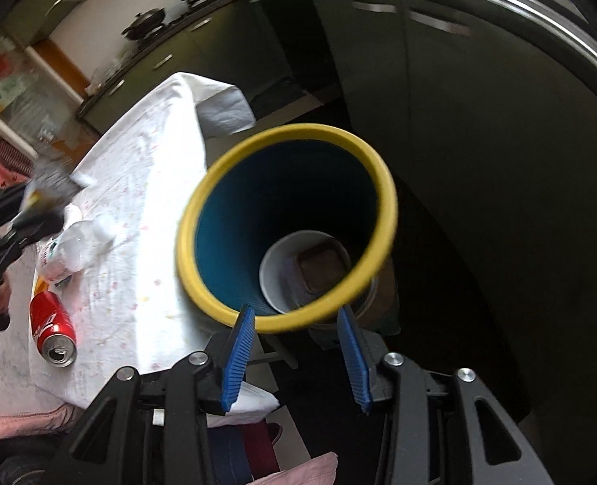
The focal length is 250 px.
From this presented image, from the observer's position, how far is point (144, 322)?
186mm

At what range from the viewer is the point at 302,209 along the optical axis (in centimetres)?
35.7

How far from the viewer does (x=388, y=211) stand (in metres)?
0.19

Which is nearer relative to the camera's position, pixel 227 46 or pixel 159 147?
pixel 159 147

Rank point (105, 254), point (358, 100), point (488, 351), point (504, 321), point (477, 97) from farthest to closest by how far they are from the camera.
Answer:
1. point (358, 100)
2. point (488, 351)
3. point (504, 321)
4. point (477, 97)
5. point (105, 254)

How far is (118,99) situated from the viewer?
3.553 ft

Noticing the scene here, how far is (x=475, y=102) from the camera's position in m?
0.30

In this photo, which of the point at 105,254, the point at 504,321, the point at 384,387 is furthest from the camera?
the point at 504,321

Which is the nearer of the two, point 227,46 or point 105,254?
point 105,254

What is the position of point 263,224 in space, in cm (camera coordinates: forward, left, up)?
(36.8, 5.2, 2.6)

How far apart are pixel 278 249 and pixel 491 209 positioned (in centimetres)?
45.6

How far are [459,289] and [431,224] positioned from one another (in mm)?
246

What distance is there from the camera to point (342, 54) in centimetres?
61.9

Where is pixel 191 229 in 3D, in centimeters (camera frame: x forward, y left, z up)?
(26.9, 12.4, 1.5)

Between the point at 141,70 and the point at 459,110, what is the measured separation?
1638 mm

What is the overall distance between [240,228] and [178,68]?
1474 mm

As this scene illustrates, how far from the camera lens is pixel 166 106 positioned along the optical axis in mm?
357

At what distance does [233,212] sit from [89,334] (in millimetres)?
252

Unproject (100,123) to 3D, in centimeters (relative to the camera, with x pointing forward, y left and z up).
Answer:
(112.6, 131.5, 81.5)

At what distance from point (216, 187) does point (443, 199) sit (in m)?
0.61

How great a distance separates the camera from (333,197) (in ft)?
1.05

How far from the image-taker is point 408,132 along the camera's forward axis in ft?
1.97

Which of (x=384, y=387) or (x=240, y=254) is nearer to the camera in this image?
(x=384, y=387)
